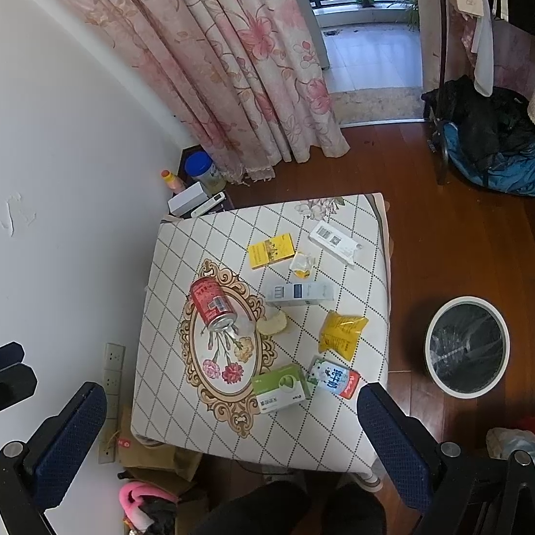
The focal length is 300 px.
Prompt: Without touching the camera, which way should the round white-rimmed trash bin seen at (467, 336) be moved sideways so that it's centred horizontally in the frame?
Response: Left.

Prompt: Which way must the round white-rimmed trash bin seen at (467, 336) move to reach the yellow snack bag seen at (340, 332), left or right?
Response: Left.

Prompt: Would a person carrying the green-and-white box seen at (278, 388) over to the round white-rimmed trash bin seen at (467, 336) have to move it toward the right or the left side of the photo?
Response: Right.

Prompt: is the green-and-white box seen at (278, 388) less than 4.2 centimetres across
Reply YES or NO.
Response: NO.

